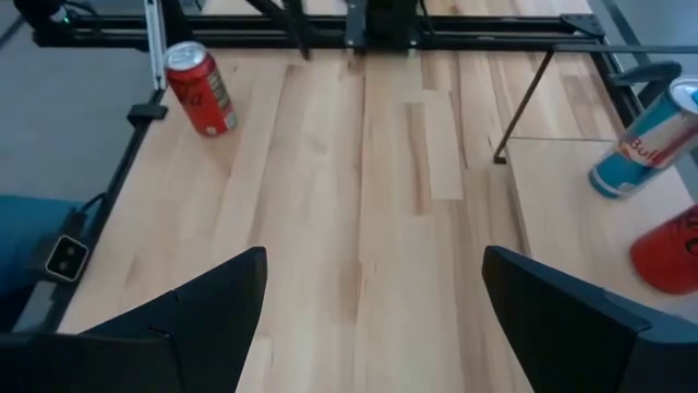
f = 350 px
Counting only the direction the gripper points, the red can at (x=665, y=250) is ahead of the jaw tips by 0.187 m.
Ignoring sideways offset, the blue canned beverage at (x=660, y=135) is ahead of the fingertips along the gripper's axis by 0.231 m.
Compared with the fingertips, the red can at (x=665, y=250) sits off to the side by 0.282 m to the right.
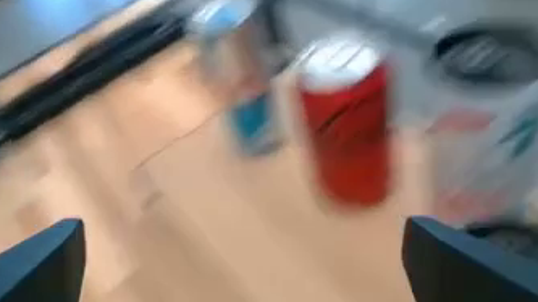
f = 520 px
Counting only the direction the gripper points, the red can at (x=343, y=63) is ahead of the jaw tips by 0.236 m.
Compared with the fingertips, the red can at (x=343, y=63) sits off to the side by 0.080 m to the right.
